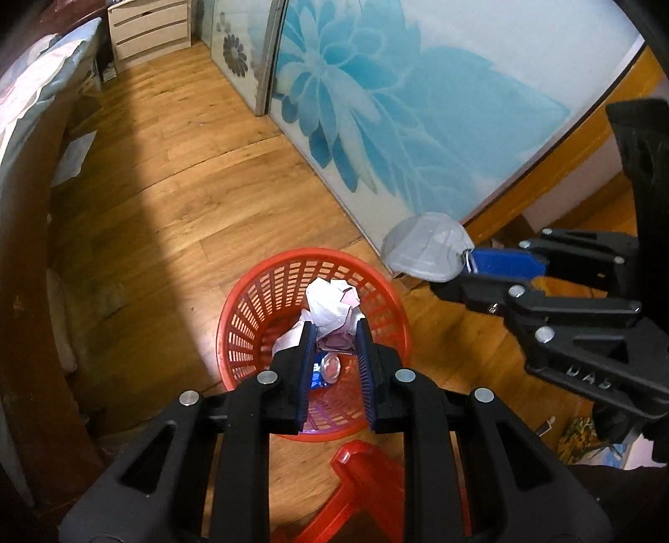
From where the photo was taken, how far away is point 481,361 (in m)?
0.657

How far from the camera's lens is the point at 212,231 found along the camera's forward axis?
0.601 m

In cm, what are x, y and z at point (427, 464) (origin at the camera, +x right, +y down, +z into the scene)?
(2.1, 4.5, 4.3)

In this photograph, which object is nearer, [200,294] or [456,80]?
[456,80]

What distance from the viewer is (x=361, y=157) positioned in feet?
1.821

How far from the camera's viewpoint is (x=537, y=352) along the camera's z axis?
6.3 centimetres

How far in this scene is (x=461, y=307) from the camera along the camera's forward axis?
70.6 cm

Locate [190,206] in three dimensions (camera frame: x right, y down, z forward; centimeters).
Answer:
(-39.4, -16.9, 60.9)

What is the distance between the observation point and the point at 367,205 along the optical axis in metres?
0.630

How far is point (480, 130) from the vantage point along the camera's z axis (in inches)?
11.93

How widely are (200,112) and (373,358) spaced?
3.444 feet

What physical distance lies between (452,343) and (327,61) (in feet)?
2.636

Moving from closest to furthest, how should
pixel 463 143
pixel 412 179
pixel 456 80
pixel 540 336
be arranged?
pixel 540 336, pixel 456 80, pixel 463 143, pixel 412 179

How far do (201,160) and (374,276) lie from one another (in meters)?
0.656

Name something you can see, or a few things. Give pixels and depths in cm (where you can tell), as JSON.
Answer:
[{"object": "red mesh basket", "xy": [251, 309]}, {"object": "crumpled white paper ball", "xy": [333, 303], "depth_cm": 13.1}, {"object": "lid", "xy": [422, 247], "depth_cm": 13.1}]

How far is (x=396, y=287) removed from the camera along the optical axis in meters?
0.674

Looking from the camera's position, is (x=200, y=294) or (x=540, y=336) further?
(x=200, y=294)

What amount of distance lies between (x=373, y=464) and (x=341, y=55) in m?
0.875
